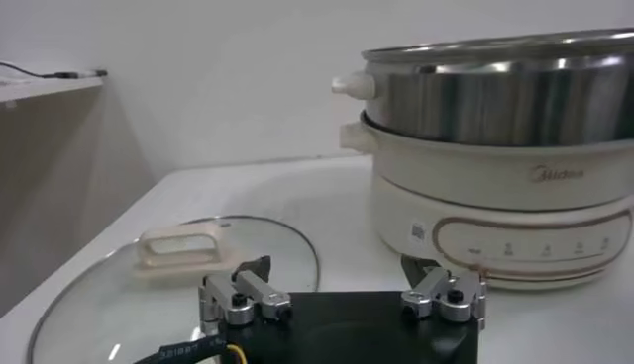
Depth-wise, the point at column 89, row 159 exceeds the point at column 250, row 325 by twenty-three inches.
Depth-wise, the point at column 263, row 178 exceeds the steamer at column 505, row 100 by sixteen inches.
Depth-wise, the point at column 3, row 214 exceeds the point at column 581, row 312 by nineteen inches.
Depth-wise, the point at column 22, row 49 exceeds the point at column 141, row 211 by four inches.
